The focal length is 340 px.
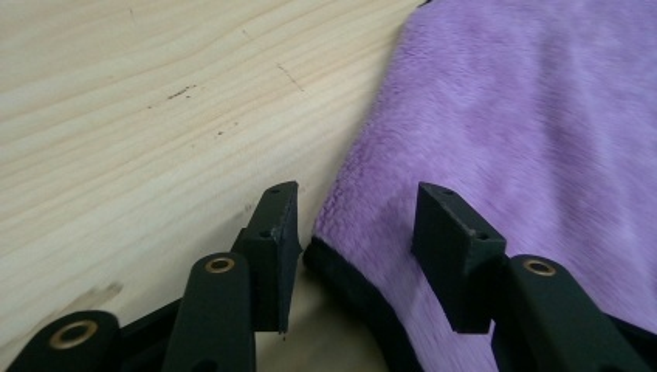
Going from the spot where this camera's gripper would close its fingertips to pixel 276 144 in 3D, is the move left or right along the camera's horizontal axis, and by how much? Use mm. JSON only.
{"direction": "left", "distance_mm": 32}

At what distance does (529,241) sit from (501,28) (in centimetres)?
13.8

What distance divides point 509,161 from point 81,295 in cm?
18.1

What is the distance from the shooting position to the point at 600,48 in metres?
0.213

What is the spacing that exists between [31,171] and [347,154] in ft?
0.386

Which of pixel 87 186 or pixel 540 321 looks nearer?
pixel 540 321

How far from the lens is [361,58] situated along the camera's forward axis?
0.177 meters

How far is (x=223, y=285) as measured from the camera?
64 millimetres

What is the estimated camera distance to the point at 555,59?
199mm

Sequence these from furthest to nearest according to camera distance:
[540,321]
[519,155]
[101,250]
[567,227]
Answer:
1. [519,155]
2. [567,227]
3. [101,250]
4. [540,321]

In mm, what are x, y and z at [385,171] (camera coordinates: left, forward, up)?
(-21, 129, 6)

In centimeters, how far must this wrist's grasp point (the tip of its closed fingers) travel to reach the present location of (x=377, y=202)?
0.9

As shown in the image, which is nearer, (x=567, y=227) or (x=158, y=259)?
(x=158, y=259)

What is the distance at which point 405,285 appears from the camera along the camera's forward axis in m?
0.101

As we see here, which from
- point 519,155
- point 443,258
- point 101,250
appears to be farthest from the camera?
point 519,155

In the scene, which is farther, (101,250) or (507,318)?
(101,250)

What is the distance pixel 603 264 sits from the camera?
0.438 feet

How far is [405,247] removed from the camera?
0.111 m

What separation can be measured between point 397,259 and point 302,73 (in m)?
0.104

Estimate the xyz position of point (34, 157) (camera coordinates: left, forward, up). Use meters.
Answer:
(0.110, 0.125, 0.011)

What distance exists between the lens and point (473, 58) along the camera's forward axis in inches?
7.36

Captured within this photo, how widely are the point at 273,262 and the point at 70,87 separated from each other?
0.131 metres

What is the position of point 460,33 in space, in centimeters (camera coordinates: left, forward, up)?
(-7.6, 19.3, 8.8)

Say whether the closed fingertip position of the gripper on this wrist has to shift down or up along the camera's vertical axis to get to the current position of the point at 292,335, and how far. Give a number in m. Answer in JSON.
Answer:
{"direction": "down", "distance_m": 0.043}

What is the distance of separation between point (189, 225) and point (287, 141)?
53 millimetres

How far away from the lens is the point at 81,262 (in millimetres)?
112

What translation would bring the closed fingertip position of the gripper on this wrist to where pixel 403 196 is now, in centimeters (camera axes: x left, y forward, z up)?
(-1.8, 1.1, 0.4)
